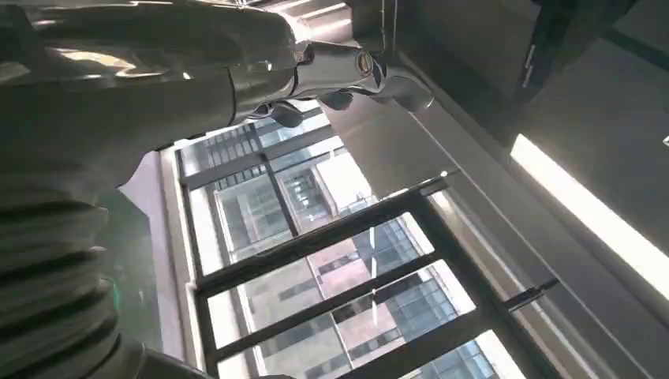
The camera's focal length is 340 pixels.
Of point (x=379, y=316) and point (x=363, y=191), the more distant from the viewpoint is point (x=363, y=191).
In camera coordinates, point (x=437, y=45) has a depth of 3.65m.
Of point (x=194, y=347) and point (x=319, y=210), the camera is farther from point (x=319, y=210).
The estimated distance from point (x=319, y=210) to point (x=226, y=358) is 1.47m.
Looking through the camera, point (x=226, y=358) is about 2.51m away.
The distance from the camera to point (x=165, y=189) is 3.24m.
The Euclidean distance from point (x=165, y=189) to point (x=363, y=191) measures 1.91m.
